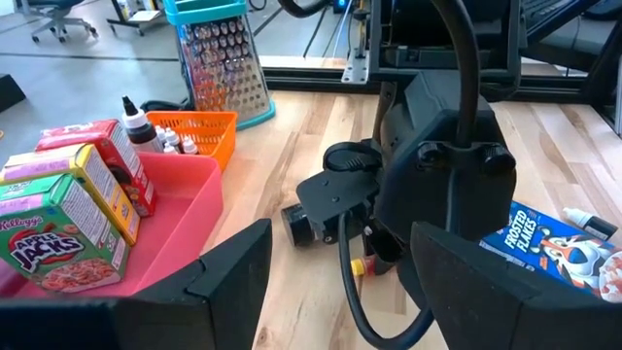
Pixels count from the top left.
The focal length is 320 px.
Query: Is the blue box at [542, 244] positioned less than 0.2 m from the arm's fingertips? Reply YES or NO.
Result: NO
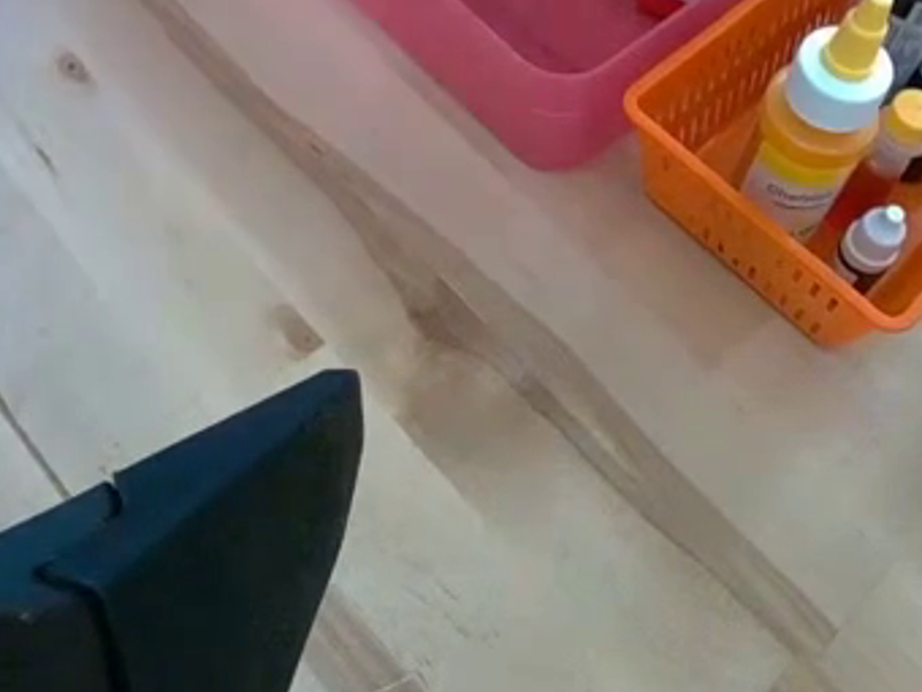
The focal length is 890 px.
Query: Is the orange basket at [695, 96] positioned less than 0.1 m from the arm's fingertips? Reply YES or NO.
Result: NO
